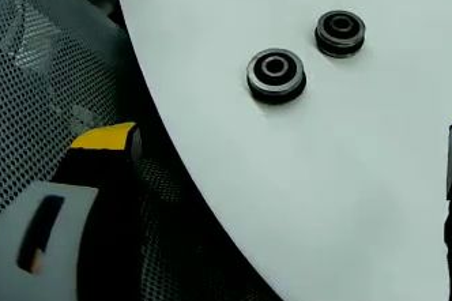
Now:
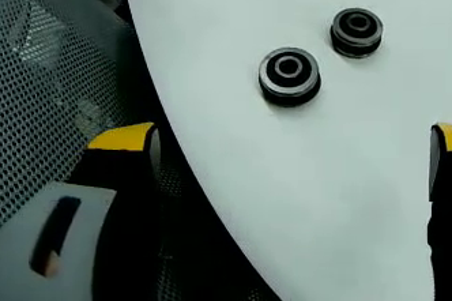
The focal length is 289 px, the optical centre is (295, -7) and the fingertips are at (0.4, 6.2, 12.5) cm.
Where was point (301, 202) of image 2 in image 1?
[290, 195]
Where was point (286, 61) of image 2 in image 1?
[272, 61]
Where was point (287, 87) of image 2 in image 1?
[274, 86]
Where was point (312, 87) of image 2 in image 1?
[298, 86]
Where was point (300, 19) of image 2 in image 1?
[287, 21]
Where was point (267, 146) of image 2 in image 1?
[256, 142]
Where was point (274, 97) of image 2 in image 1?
[261, 95]
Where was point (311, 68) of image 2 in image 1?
[296, 67]
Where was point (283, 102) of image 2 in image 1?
[271, 100]
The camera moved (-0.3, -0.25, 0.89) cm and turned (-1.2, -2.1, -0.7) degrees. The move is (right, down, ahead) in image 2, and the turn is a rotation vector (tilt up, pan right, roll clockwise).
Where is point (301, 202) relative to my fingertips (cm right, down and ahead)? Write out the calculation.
In image 1: (290, 195)
Lens distortion: too large to triangulate
Depth ≈ 13.6 cm
Right of the camera ≈ 0.4 cm
Down from the camera ≈ 12.2 cm
Offset = (right, down, depth) - fingertips = (0.4, 12.2, 13.6) - (0.4, 6.2, 12.5) = (0.0, 6.0, 1.1) cm
Would the fingertips close on that exact spot? no
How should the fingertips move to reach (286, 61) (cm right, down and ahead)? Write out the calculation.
In image 1: (272, 61)
Lens distortion: small
With the camera's turn undone = (272, 61) rotated by (1.2, 2.1, 0.7) degrees = (282, 54)
Shift in y = 54 - 61 = -7 px, too small to triangulate
Depth ≈ 19.8 cm
Right of the camera = (x - centre x) * depth / focal length = (286 - 295) * 19.8 / 289 = -0.6 cm
Down from the camera = (y - centre y) * depth / focal length = (61 - (-7)) * 19.8 / 289 = 4.7 cm
Offset = (right, down, depth) - fingertips = (-0.6, 4.7, 19.8) - (0.4, 6.2, 12.5) = (-1.0, -1.5, 7.3) cm
Would the fingertips close on that exact spot? no
